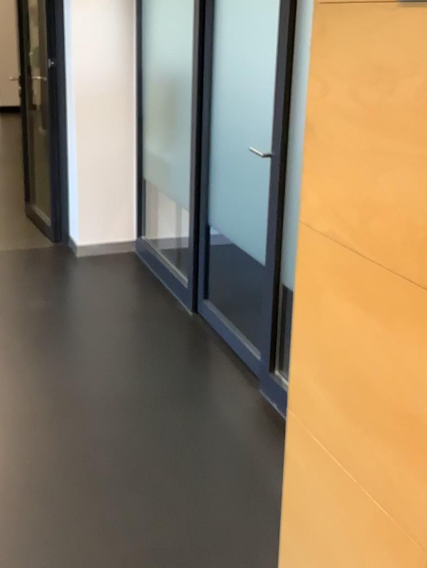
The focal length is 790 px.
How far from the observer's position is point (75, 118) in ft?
15.7

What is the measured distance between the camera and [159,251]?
4.95m

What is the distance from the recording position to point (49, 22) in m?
4.75

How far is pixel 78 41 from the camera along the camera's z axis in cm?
474

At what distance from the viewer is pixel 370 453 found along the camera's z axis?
170 centimetres

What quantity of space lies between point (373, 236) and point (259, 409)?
1.76 m

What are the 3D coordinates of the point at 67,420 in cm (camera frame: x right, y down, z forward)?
(-57, 54, 311)

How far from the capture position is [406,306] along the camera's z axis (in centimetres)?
151

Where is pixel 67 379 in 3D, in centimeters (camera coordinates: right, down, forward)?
(-63, 42, 344)

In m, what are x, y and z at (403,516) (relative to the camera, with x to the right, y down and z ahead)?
(0.37, 0.45, 1.61)

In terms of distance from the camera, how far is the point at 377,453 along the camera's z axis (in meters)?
1.68

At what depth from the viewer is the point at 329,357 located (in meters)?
1.82

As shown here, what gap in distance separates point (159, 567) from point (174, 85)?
3263 mm

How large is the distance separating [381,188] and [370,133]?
0.11 m

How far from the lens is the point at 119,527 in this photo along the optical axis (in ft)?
8.22

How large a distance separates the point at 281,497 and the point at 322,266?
703 mm

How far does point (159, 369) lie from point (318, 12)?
2190 mm
